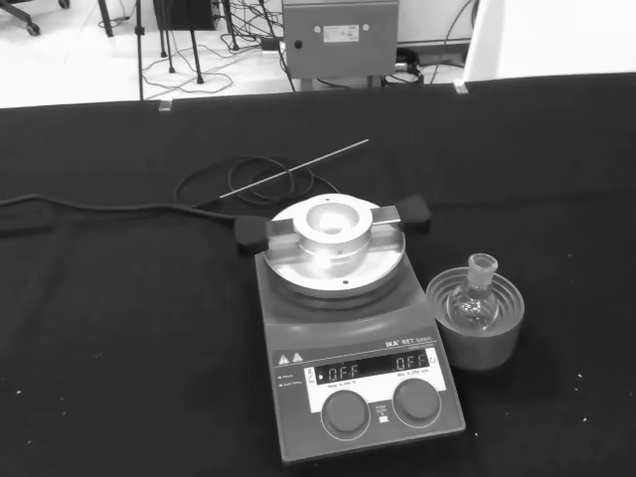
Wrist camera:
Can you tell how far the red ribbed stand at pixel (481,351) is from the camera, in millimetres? 572
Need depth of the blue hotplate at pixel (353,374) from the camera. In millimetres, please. 532
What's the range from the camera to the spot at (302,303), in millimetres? 571
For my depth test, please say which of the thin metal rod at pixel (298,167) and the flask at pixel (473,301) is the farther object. thin metal rod
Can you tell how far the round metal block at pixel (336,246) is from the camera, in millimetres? 561
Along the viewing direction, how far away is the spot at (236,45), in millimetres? 2869
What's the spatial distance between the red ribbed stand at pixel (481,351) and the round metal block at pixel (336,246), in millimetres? 169
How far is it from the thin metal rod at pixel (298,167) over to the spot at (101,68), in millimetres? 2226
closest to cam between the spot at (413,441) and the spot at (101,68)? spot at (413,441)
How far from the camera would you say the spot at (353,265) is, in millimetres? 570
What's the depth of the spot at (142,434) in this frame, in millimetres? 544
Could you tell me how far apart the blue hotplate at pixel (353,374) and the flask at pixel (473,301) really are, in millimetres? 143
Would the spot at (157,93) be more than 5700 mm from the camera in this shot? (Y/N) N
